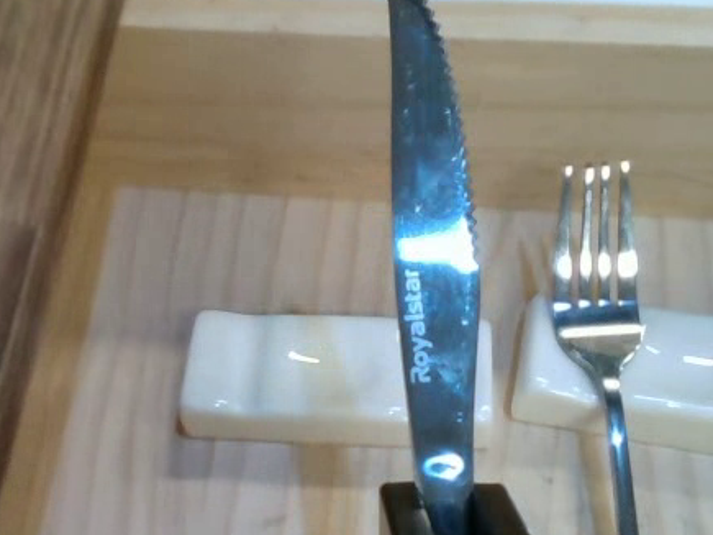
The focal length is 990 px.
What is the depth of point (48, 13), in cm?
29.3
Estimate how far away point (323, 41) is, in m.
0.311
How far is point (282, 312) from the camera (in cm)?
36.9
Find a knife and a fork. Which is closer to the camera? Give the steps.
Knife: pixel (433, 209), depth ≈ 17.2 cm
Fork: pixel (597, 324), depth ≈ 32.3 cm
Compare the depths: 17.2 < 32.3
Closer to the camera: knife
